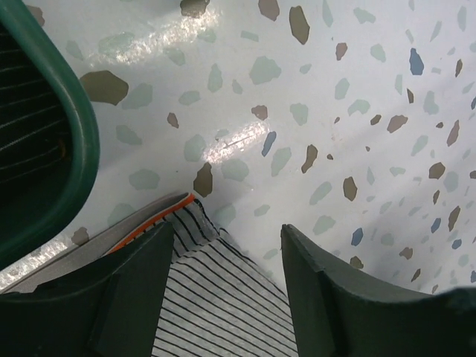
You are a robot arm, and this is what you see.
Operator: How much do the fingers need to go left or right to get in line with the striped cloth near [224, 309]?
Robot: 0.5 cm left
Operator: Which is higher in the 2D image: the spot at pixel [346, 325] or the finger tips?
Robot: the finger tips
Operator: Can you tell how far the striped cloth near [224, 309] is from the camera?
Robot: about 20.4 cm
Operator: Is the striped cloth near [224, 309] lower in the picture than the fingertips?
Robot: yes
